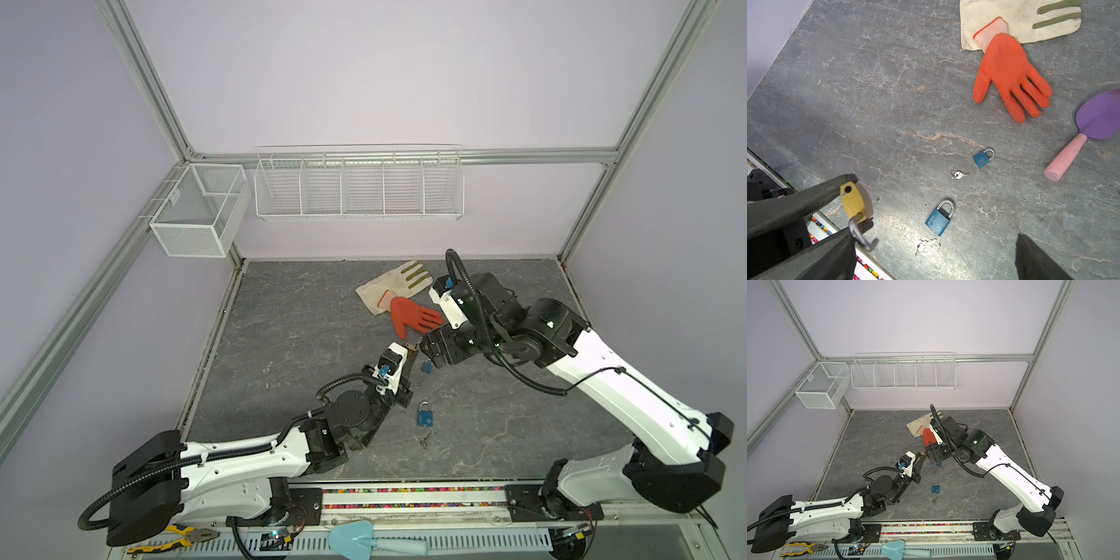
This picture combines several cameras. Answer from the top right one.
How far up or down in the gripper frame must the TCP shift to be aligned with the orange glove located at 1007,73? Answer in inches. up: 1.3in
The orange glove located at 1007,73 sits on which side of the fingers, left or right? right
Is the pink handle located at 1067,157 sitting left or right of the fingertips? right
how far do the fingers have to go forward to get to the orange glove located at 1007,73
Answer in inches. 12.9in
